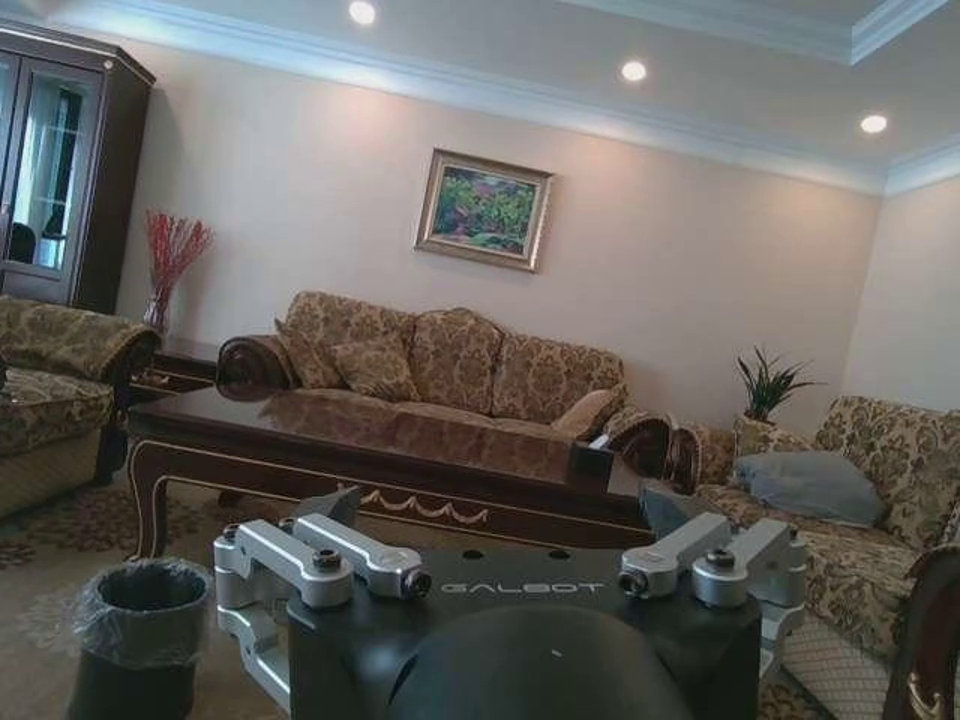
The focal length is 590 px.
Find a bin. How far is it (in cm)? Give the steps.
Pixel: (140, 627)
Edge pixels: (77, 634), (200, 647)
Apparent size = sqrt((200 - 77)^2 + (647 - 634)^2) = 124 px
Actual size ≈ 22.7 cm
Distance from the camera = focal length * actual size / apparent size = 590 * 22.7 / 124 = 108.0 cm
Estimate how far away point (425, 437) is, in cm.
204.3
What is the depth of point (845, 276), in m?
3.86
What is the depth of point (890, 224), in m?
3.77
